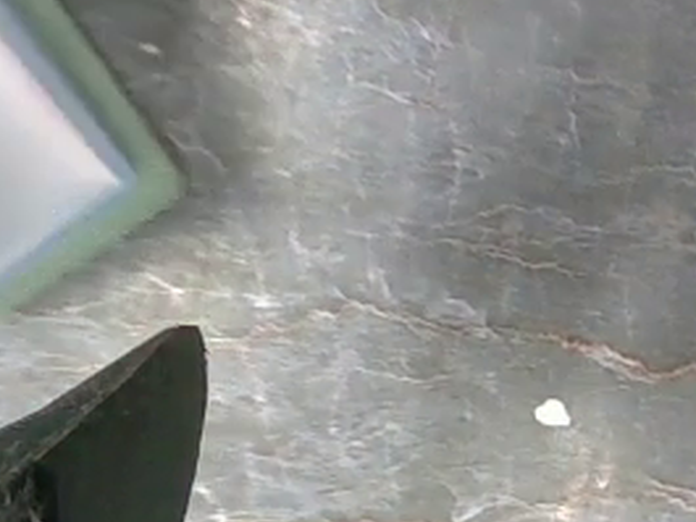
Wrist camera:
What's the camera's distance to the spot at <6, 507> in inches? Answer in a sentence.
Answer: Seen from the camera, the spot at <6, 507> lies at a depth of 3.6 inches.
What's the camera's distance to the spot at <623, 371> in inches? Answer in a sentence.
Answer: Seen from the camera, the spot at <623, 371> lies at a depth of 8.3 inches.
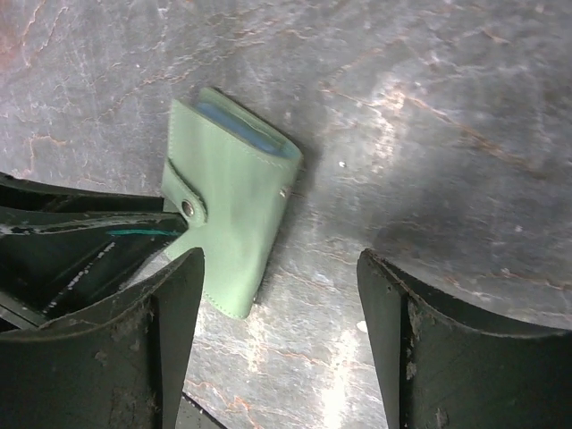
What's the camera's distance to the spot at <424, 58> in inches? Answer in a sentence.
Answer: Seen from the camera, the spot at <424, 58> lies at a depth of 4.8 inches.
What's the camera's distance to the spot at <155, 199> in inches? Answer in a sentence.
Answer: Seen from the camera, the spot at <155, 199> lies at a depth of 8.2 inches.
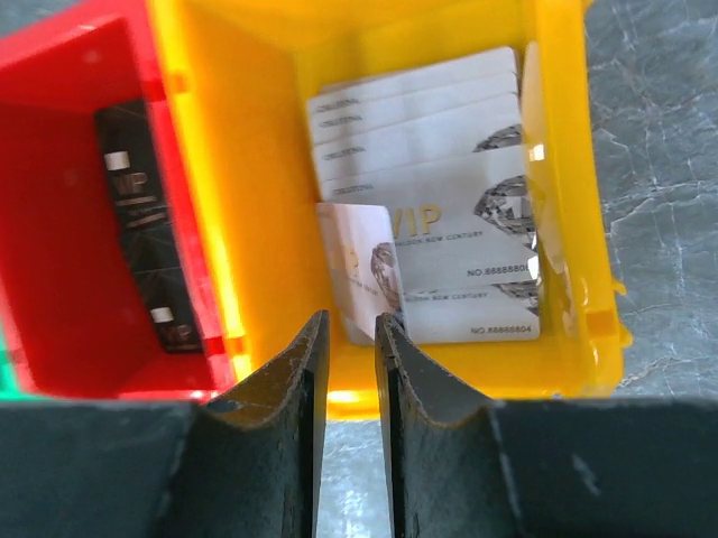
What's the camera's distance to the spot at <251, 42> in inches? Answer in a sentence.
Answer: Seen from the camera, the spot at <251, 42> lies at a depth of 6.6 inches.
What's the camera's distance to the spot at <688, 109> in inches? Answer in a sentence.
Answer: Seen from the camera, the spot at <688, 109> lies at a depth of 6.4 inches.
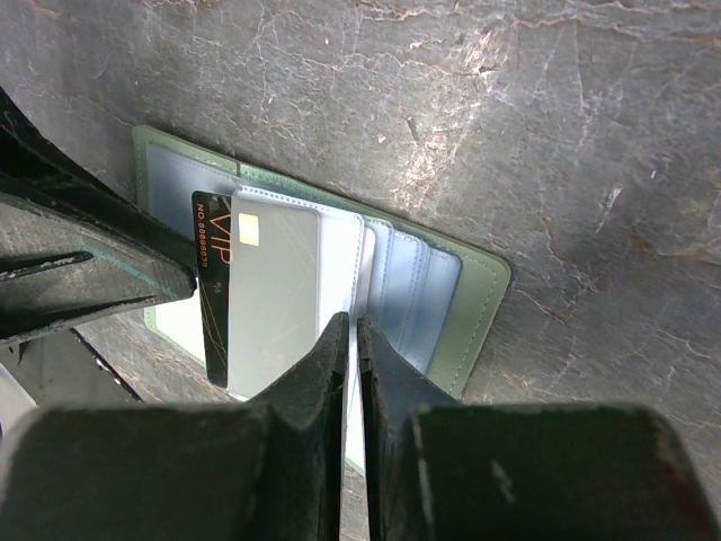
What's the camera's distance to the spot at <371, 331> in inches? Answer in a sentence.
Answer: Seen from the camera, the spot at <371, 331> lies at a depth of 4.9 inches.
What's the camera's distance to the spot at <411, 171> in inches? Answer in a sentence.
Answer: Seen from the camera, the spot at <411, 171> lies at a depth of 5.3 inches.
